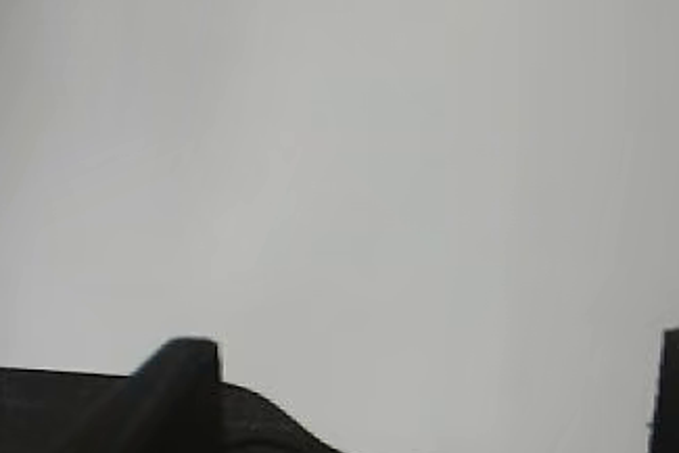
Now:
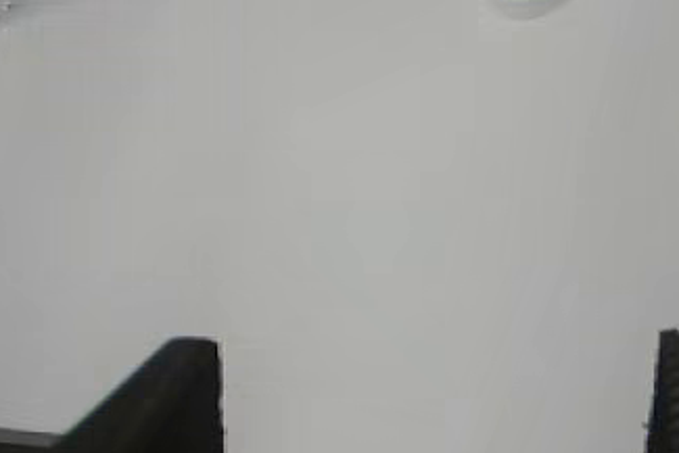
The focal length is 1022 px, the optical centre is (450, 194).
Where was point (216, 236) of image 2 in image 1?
[235, 169]
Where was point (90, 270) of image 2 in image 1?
[119, 210]
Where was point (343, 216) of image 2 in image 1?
[358, 140]
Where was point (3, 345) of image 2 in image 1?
[51, 292]
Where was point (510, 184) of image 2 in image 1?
[526, 96]
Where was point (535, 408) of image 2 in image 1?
[555, 338]
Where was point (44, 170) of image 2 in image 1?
[54, 100]
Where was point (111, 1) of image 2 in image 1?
out of view
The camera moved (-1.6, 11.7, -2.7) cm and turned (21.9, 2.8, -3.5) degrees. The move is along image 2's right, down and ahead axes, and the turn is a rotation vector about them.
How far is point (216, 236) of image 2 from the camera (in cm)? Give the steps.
In image 1: (235, 169)
Lens distortion: small
With the camera's turn undone = (235, 169) rotated by (-21.9, -2.8, 3.5) degrees = (155, 562)
Shift in y = 562 − 236 = 326 px
Pixels from centre = 562 − 194 = 368 px
Depth = (focal length × move down − pixels from centre × move ahead) / shift = (1022 × 11.7 − 368 × (-2.7)) / 326 = (11957.4 − (-993.6)) / 326 = 12951 / 326 = 39.7 cm
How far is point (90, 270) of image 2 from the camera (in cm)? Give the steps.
In image 1: (119, 210)
Lens distortion: small
With the camera's turn undone = (119, 210) rotated by (-21.9, -2.8, 3.5) degrees = (20, 602)
Shift in y = 602 − 270 = 332 px
Pixels from centre = 602 − 194 = 408 px
Depth = (focal length × move down − pixels from centre × move ahead) / shift = (1022 × 11.7 − 408 × (-2.7)) / 332 = (11957.4 − (-1101.6)) / 332 = 13059 / 332 = 39.3 cm
